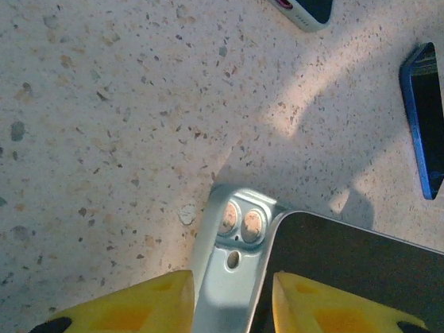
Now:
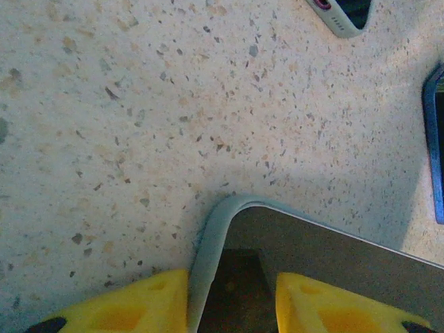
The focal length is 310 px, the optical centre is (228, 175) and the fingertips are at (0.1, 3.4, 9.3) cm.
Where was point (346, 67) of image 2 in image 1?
[316, 57]
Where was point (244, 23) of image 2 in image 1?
[212, 28]
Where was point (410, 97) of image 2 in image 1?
[386, 80]
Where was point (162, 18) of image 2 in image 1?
[139, 32]
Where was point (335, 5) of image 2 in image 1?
[297, 5]
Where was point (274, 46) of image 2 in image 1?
[242, 45]
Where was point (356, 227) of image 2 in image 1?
[335, 203]
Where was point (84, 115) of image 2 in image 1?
[81, 115]
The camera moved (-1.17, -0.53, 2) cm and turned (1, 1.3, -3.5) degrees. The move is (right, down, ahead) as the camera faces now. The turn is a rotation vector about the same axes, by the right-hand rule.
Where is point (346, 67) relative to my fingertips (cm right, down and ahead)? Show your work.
In image 1: (316, 57)
Lens distortion: small
Corrected for the turn = (316, 57) rotated by (-1, -1.3, 3.5) degrees = (315, 69)
Shift in x = 315 - 346 = -31 px
Pixels from centre = 315 - 228 = 87 px
Depth = (focal length × move right - pixels from centre × move ahead) / shift = (310 × (-1.17) - 87 × 2) / (-31) = (-362.7 - 174) / (-31) = -536.7 / (-31) = 17.3 cm
Right of the camera = (x - centre x) × depth / focal length = (346 - 228) × 17.3 / 310 = 6.6 cm
Down from the camera = (y - centre y) × depth / focal length = (67 - 175) × 17.3 / 310 = -6.0 cm
From the fingertips = (right, down, depth) - fingertips = (6.6, -6.0, 17.3) - (0.1, 3.4, 9.3) = (6.5, -9.4, 8.0) cm
Would closing now pinch that exact spot? no
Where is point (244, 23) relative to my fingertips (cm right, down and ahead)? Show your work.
In image 1: (212, 28)
Lens distortion: small
Corrected for the turn = (212, 28) rotated by (-1, -1.3, 3.5) degrees = (214, 34)
Shift in x = 214 - 244 = -30 px
Pixels from centre = 214 - 228 = -14 px
Depth = (focal length × move right - pixels from centre × move ahead) / shift = (310 × (-1.17) - (-14) × 2) / (-30) = (-362.7 - (-28)) / (-30) = -334.7 / (-30) = 11.2 cm
Right of the camera = (x - centre x) × depth / focal length = (244 - 228) × 11.2 / 310 = 0.6 cm
Down from the camera = (y - centre y) × depth / focal length = (23 - 175) × 11.2 / 310 = -5.5 cm
From the fingertips = (right, down, depth) - fingertips = (0.6, -5.5, 11.2) - (0.1, 3.4, 9.3) = (0.5, -8.9, 1.9) cm
Would closing now pinch that exact spot? no
